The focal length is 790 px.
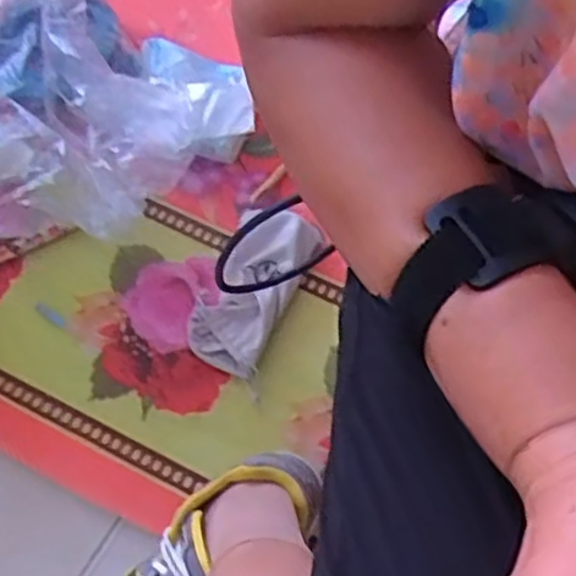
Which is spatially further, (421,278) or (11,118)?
(11,118)

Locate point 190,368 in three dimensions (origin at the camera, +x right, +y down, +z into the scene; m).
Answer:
(-0.090, 0.074, 0.717)

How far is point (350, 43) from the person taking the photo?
306mm

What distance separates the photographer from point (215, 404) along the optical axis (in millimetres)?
708

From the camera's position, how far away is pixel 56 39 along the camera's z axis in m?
0.69

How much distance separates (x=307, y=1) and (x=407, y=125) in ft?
0.20

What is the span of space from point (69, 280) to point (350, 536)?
1.643 feet

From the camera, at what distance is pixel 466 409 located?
268 millimetres

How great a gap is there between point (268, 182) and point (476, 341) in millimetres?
546

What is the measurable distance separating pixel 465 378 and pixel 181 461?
1.514 ft

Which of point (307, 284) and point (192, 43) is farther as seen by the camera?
point (192, 43)

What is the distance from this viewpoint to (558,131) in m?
0.26

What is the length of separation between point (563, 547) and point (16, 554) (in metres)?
0.53

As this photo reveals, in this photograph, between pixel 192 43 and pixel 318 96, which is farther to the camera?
pixel 192 43

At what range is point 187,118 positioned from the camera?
0.67 metres

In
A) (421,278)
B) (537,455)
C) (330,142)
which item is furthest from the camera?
(330,142)

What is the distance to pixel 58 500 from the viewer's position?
2.169 feet

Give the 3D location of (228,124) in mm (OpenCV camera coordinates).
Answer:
(-58, -158, 767)

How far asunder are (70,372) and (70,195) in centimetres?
16.1

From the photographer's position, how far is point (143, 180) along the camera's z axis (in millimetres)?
681

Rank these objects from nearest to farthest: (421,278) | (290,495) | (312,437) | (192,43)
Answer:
(421,278), (290,495), (312,437), (192,43)

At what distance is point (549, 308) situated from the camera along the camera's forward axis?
0.835 ft

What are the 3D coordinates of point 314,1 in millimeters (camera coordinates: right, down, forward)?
(10, -107, 303)
